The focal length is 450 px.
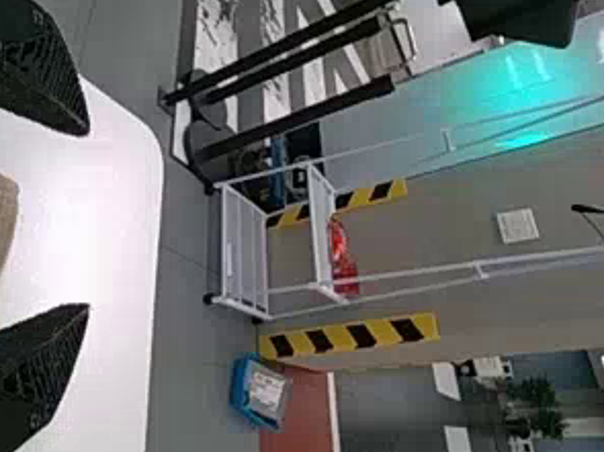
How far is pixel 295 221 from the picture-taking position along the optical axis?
2.249m

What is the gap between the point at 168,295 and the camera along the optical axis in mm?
1595

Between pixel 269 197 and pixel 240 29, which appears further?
pixel 240 29

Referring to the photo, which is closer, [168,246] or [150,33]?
[168,246]

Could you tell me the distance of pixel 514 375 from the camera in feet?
40.949

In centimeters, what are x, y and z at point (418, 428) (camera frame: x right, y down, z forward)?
(112.0, 197.6, 448.2)

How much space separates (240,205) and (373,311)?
0.768m

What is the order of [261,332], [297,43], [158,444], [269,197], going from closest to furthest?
1. [158,444]
2. [297,43]
3. [261,332]
4. [269,197]

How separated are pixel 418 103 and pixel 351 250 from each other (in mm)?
845

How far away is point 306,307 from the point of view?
6.708 feet

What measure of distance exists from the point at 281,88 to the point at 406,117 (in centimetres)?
122.9

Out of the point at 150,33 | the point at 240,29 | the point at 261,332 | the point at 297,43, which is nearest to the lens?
the point at 297,43

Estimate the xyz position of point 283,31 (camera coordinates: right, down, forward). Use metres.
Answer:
(-0.155, -1.579, 3.568)

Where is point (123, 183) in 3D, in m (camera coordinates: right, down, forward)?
(-0.152, -0.037, 0.364)

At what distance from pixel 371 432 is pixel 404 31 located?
6.673m

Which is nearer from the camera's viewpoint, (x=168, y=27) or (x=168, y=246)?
(x=168, y=246)

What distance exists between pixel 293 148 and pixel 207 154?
0.729 meters

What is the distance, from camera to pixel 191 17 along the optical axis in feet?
7.318

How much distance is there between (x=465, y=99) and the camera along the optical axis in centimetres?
219.0

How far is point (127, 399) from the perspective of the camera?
31.5 cm

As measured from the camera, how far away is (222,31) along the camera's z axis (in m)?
2.507

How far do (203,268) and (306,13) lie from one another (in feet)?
11.166

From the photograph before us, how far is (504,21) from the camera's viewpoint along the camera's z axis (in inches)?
58.78
